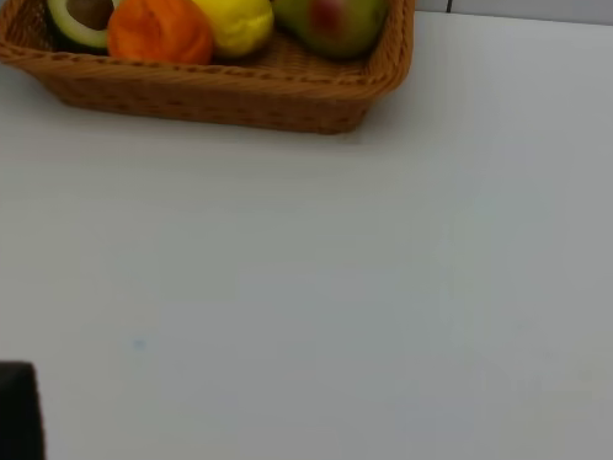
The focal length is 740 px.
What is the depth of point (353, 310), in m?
0.425
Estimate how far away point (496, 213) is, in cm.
48.1
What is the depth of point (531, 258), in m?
0.454
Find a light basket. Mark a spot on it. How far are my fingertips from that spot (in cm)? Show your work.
Where the fingertips would meet: pixel (342, 397), depth ≈ 12.0 cm
Light basket: pixel (207, 92), depth ≈ 49.4 cm
Ahead = object depth − fingertip depth = 49.4 − 12.0 = 37.4 cm
Right of the fingertips ≈ -7.5 cm
Down from the fingertips ≈ -10.7 cm
Total distance = √(ahead² + right² + down²) = √(37.4² + (-7.5)² + (-10.7)²) = 39.6 cm
